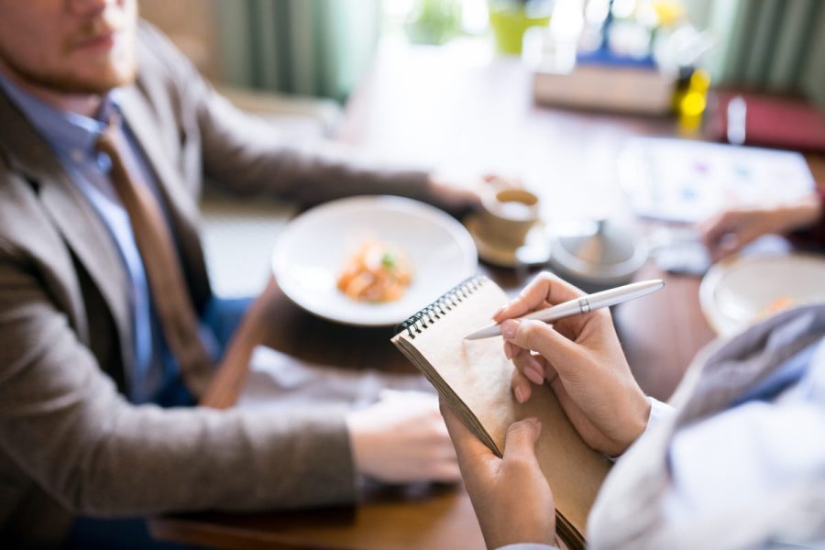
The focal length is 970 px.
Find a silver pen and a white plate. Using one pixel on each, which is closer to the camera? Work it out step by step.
Silver pen: pixel (579, 306), depth ≈ 71.5 cm
White plate: pixel (344, 236), depth ≈ 120.4 cm
Comparison: 71.5 < 120.4
Closer: silver pen
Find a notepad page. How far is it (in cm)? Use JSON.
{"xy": [498, 400], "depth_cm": 70.9}
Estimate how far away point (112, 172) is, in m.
1.16
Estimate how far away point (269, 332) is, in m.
1.08
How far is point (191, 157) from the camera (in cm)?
134.3
